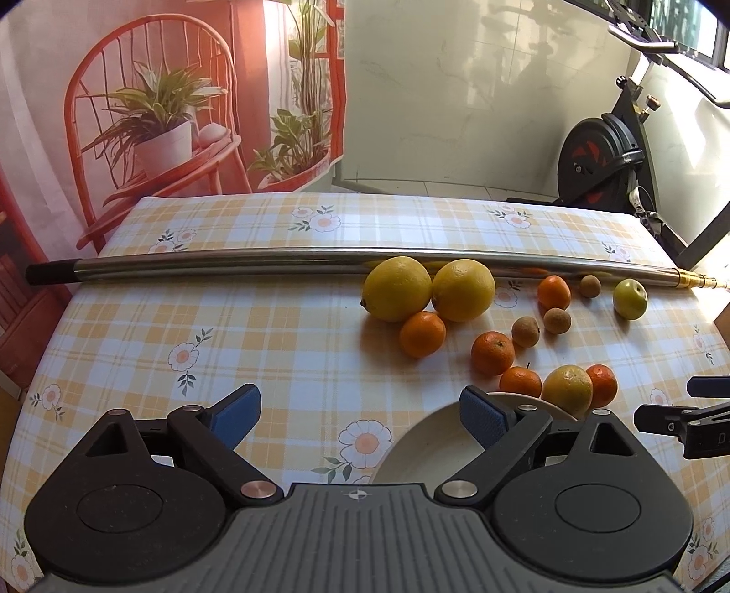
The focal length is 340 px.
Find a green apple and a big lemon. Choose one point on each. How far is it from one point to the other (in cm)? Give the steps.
Green apple: pixel (629, 295), depth ≈ 29.9 cm
Big lemon: pixel (396, 289), depth ≈ 28.4 cm
Difference across the image ≈ 27.8 cm
Depth difference = 29.9 − 28.4 = 1.5 cm
Total distance = √(difference across the image² + depth difference²) = √(27.8² + 1.5²) = 27.8 cm
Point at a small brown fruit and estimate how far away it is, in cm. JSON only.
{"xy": [556, 319], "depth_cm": 29.5}
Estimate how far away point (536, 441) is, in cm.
7.5
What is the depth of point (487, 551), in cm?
4.2
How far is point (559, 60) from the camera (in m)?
0.954
